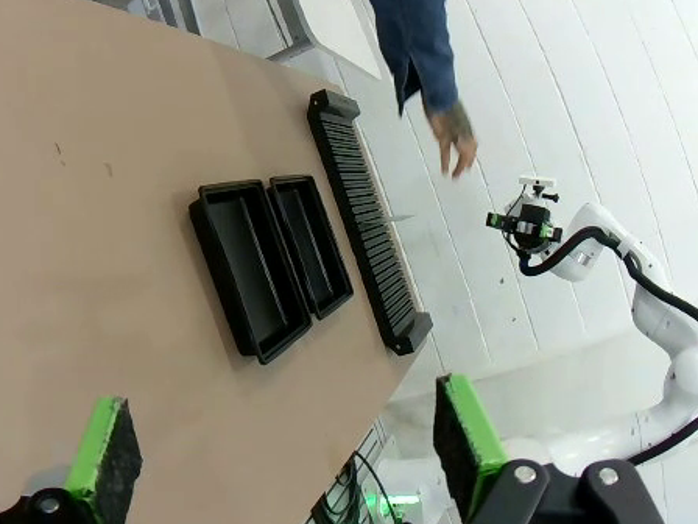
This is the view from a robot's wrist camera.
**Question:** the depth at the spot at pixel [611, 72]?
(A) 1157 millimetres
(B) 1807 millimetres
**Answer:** B

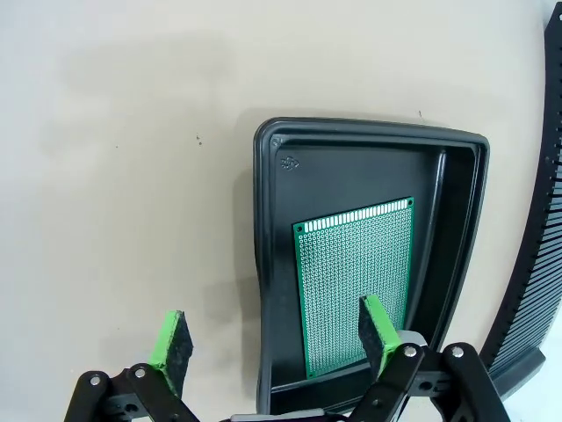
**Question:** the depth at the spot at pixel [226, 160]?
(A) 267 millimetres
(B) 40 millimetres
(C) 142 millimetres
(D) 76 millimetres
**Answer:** C

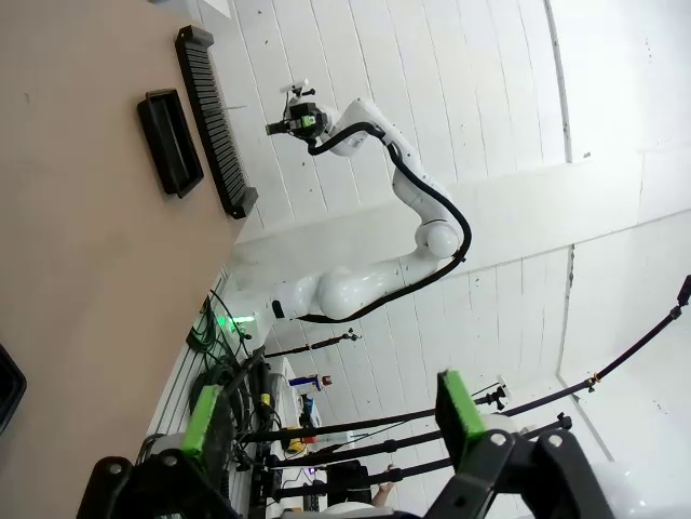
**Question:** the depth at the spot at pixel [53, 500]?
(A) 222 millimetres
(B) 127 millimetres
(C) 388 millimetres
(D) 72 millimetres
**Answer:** A

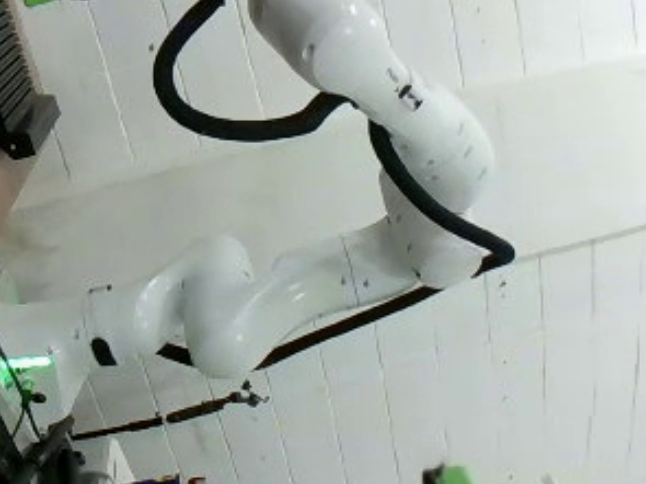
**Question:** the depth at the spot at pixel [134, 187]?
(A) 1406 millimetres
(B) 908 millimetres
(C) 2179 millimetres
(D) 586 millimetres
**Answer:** C

